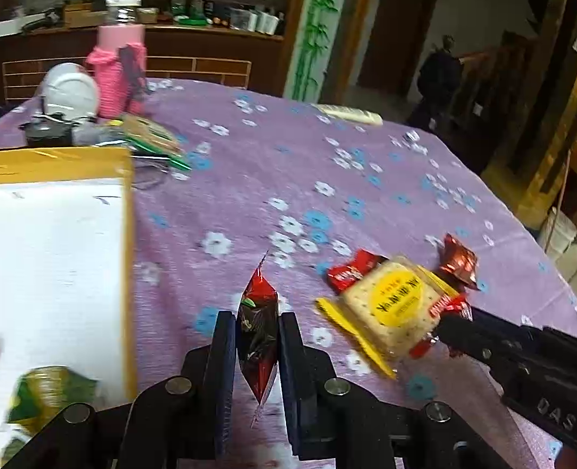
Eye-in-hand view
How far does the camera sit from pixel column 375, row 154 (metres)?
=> Its depth is about 0.532 m.
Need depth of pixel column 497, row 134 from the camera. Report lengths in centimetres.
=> Estimated at 258.4 cm.
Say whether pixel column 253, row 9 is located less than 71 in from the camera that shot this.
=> Yes.
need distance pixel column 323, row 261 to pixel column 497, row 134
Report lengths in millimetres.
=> 3156 mm
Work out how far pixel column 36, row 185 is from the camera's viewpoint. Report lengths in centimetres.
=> Roughly 25.0 cm from the viewpoint.
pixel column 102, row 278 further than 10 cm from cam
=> Yes.
